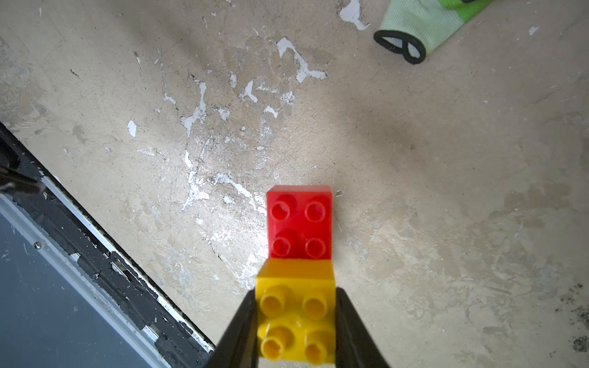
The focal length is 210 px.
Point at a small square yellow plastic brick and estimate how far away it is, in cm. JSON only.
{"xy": [295, 284], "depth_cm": 8.1}
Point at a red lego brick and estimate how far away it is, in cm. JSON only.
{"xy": [299, 205], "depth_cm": 9.9}
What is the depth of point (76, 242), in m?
0.281
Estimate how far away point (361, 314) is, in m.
0.247
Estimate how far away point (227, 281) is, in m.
0.263
